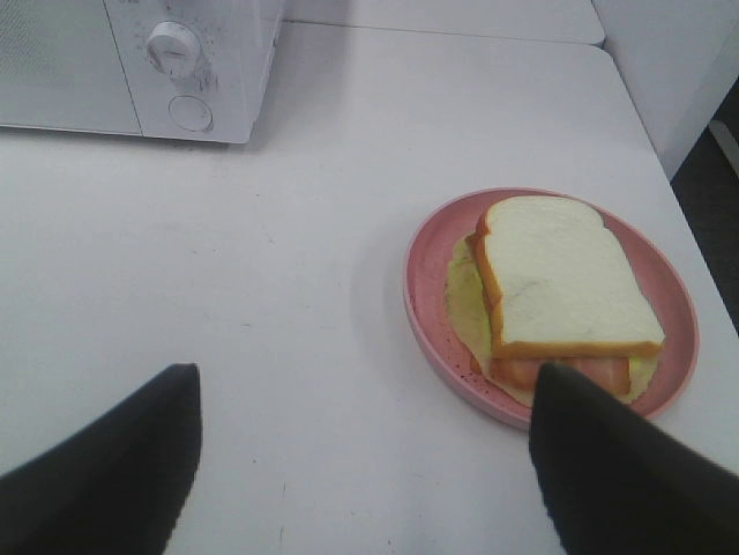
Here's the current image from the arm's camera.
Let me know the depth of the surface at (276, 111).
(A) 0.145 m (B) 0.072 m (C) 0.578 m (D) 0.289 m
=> (C)
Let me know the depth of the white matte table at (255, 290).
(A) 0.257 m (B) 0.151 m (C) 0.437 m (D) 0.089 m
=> (C)
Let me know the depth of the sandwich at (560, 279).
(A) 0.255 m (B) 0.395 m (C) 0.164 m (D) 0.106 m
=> (B)
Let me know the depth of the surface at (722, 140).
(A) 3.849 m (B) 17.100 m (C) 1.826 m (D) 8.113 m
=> (C)
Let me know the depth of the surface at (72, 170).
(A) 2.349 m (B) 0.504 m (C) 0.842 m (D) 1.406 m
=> (B)
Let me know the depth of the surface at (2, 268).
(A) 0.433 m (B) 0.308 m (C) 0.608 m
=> (A)
